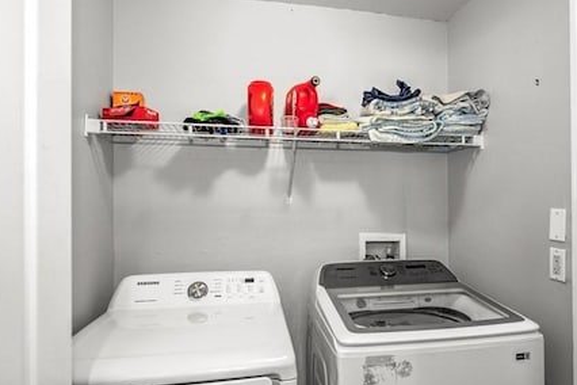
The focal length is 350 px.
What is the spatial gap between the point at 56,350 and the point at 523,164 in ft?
5.36

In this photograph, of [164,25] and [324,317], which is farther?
[164,25]

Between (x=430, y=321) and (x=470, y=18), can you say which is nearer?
(x=430, y=321)

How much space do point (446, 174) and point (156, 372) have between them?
175 centimetres

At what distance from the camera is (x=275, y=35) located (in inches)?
77.5

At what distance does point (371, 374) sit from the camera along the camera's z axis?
1.02 metres

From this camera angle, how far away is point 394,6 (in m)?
1.94

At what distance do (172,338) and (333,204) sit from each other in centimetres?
107

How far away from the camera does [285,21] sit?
1982 millimetres

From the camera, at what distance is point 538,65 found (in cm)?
131

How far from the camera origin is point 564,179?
1.15 metres

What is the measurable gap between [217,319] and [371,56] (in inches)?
62.9

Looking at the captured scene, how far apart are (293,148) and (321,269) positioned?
2.08ft

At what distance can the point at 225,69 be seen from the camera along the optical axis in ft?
6.33

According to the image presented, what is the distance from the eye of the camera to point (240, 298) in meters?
1.51

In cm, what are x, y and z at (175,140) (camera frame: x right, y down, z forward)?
(-53, -24, 183)

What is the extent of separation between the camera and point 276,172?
1.90 m

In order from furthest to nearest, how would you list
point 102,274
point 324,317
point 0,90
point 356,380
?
point 102,274
point 324,317
point 356,380
point 0,90

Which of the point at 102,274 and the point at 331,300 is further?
the point at 102,274

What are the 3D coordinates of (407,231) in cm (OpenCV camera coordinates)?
(70, 23, 194)

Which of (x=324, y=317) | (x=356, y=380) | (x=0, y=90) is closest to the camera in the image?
(x=0, y=90)

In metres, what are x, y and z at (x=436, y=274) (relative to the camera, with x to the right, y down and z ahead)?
(0.74, 0.41, 1.61)

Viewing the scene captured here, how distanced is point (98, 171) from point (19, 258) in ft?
3.50
